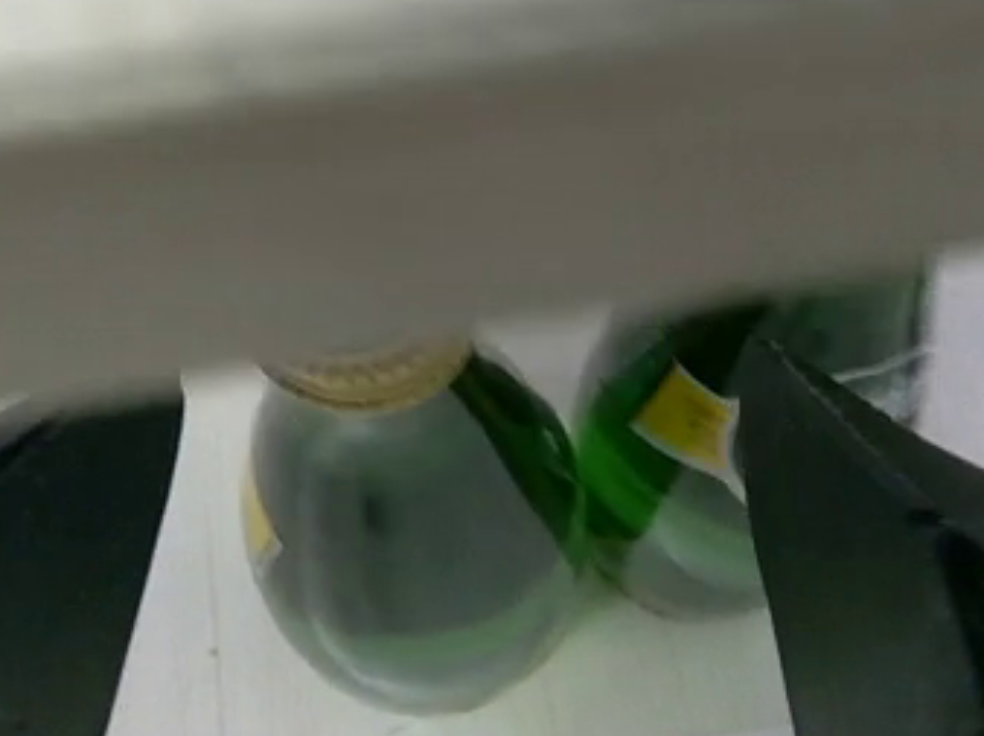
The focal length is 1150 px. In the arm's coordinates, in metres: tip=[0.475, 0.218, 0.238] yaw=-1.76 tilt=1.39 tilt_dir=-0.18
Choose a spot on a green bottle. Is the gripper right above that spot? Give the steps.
Green bottle: pixel (417, 528)
Spot straight below the gripper: (471, 454)
Gap right in the picture ≈ -0.010 m
Gap up in the picture ≈ -0.008 m
Picture right, in the arm's axes = (cos(yaw), sin(yaw)) = (cos(-1.76), sin(-1.76)) = (-0.188, -0.982)
Picture up, in the arm's axes = (-sin(yaw), cos(yaw)) = (0.982, -0.188)
Move = gap right * picture right + gap up * picture up = -0.010 * (-0.188, -0.982) + (-0.008) * (0.982, -0.188) = (-0.006, 0.011) m
Target = tip + move = (0.475, 0.218) + (-0.006, 0.011) = (0.469, 0.229) m
Distance to move = sqrt((-0.006)^2 + 0.011^2) = 0.013 m
Lined up (within 0.02 m)? 0.013 < 0.02, so yes
